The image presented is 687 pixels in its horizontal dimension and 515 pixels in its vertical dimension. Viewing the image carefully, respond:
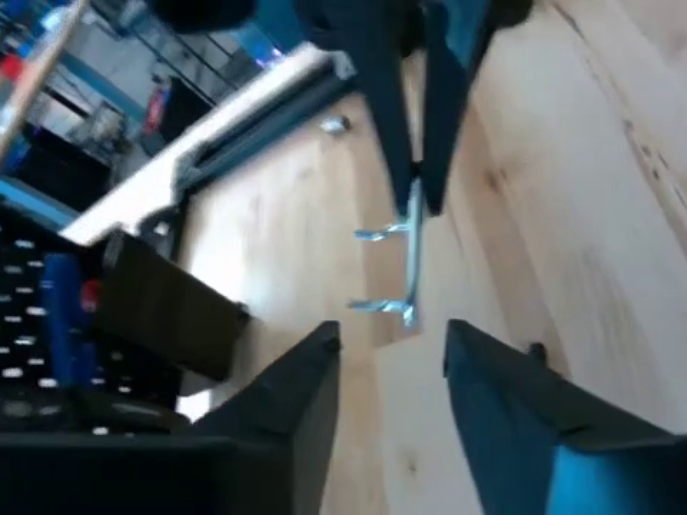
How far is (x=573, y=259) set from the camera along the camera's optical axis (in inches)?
11.50

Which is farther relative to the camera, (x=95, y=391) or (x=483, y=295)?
(x=483, y=295)

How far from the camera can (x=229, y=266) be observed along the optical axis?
52.8cm

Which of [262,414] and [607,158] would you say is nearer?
[262,414]

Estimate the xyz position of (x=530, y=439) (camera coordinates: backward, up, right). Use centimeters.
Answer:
(-6.5, -2.6, 2.7)

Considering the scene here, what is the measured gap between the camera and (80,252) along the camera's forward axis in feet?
1.277

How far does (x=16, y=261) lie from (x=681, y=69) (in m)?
0.507

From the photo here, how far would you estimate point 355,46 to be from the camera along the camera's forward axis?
118 millimetres

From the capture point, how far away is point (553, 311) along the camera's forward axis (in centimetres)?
28.5

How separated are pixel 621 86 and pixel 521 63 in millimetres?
97

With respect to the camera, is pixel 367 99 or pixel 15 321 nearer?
pixel 367 99

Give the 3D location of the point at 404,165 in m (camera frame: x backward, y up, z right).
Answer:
(-0.119, 0.024, 0.016)

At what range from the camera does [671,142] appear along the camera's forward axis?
11.36 inches

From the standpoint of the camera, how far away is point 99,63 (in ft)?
11.588

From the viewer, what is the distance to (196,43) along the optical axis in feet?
11.122

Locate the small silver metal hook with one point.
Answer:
(412, 255)

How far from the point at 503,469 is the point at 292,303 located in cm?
36.8

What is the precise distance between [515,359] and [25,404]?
24.7cm
